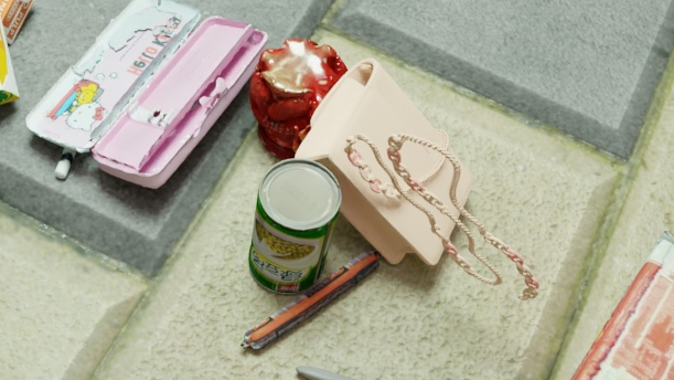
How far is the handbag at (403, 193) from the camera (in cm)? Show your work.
Endpoints: (331, 87), (528, 299)
Actual size ≈ 23.8 cm
Apparent size = √((528 − 331)² + (299 − 87)²) = 289 px
Focal length ≈ 1010 px
Distance from the camera = focal length × actual size / apparent size = 1010 × 23.8 / 289 = 83.2 cm
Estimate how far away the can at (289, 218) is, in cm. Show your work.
Endpoints: (305, 160), (283, 294)
Actual size ≈ 11.3 cm
Apparent size = √((305 − 283)² + (294 − 160)²) = 136 px
Distance from the camera = focal length × actual size / apparent size = 1010 × 11.3 / 136 = 83.9 cm
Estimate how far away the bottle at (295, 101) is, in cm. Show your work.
Endpoints: (329, 45), (264, 148)
Actual size ≈ 10.9 cm
Apparent size = √((329 − 264)² + (148 − 45)²) = 122 px
Distance from the camera = focal length × actual size / apparent size = 1010 × 10.9 / 122 = 90.2 cm
